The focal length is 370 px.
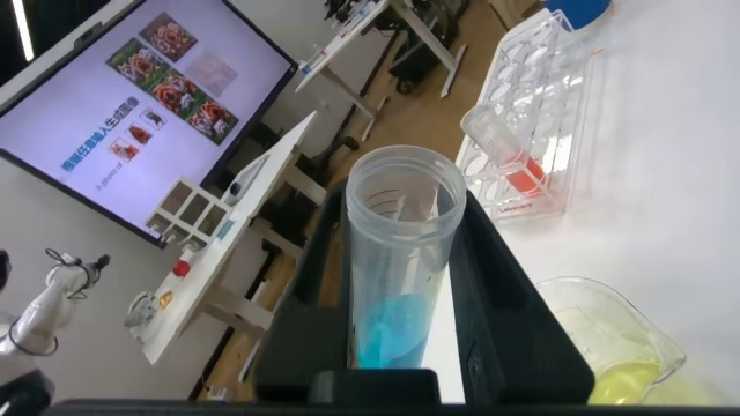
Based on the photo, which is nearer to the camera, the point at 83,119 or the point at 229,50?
the point at 83,119

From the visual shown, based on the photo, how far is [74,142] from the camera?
231.4 cm

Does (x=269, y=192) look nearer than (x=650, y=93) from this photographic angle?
No

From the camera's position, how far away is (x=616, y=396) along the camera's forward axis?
0.757ft

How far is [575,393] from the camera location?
0.070m

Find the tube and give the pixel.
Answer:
(398, 288)

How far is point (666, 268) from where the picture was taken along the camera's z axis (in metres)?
0.256

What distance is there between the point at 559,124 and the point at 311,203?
2.891 m

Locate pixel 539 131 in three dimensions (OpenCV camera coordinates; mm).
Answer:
(203, -88, 430)

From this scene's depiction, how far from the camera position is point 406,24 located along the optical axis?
2973mm

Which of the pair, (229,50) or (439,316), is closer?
(439,316)

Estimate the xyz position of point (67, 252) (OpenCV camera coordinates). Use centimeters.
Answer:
(-191.9, 29.5, 240.0)

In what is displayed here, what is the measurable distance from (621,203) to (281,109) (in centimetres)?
356.5

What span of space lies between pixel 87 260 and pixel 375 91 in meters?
2.909

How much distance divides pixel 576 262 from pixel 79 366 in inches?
120.59

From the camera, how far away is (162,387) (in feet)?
8.745

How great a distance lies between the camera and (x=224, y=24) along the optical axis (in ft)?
9.802

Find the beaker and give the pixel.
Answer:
[612,346]

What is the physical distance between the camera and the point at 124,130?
2483 millimetres
